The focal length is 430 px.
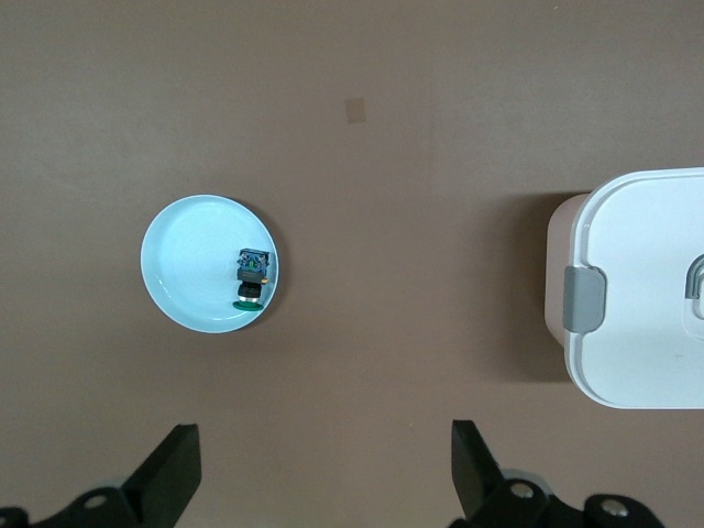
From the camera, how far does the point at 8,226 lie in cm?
58.5

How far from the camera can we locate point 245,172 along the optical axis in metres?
0.555

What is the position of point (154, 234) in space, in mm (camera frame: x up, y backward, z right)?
(45, -569, -269)

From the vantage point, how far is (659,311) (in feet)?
1.331

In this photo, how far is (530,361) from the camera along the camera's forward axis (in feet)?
1.900

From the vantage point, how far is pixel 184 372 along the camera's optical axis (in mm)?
609

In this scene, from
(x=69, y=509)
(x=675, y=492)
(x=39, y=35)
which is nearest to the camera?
(x=69, y=509)

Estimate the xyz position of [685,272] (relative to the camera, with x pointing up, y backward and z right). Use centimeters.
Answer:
(-0.3, -39.8, 31.1)

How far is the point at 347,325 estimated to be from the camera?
0.584 m

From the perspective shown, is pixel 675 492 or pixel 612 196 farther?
pixel 675 492

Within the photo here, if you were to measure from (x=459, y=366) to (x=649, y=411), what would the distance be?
268mm

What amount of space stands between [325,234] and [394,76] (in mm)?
216

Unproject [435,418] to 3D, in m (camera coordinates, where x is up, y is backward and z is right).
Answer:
(-0.212, -0.601, 0.112)

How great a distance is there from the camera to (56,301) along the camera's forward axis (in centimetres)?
60.1

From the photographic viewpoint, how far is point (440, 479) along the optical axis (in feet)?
2.024

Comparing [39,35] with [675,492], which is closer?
[39,35]

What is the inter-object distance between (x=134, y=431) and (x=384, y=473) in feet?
1.232

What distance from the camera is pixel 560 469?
60.4 centimetres

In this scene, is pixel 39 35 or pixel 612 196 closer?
pixel 612 196

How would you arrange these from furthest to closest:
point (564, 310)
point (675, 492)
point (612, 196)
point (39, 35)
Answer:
point (675, 492), point (39, 35), point (564, 310), point (612, 196)

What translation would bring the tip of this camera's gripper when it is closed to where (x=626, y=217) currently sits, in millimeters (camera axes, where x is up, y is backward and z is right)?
(110, -228, 262)

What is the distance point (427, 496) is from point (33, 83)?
78.3cm

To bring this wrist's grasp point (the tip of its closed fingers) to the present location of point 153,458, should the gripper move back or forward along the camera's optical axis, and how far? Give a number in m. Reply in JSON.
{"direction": "back", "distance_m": 0.040}

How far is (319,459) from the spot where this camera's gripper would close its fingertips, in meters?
0.508

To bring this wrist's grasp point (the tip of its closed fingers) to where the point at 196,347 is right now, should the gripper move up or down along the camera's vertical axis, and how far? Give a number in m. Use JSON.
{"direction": "down", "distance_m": 0.049}

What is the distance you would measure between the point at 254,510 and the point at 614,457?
20.87 inches

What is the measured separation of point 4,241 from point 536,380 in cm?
76.2
